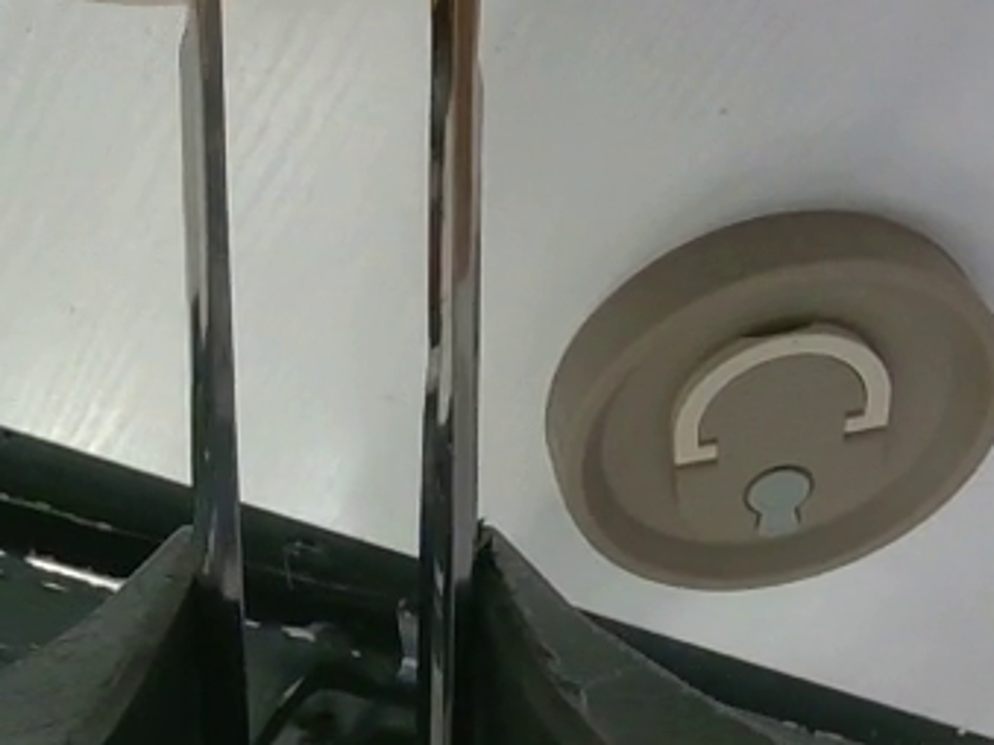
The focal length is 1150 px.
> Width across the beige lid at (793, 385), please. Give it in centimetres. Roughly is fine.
A gripper closing on the beige lid at (793, 385) needs an opening of about 11 centimetres.
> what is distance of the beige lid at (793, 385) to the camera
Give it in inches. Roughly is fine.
The distance between the lens and the beige lid at (793, 385) is 11 inches.
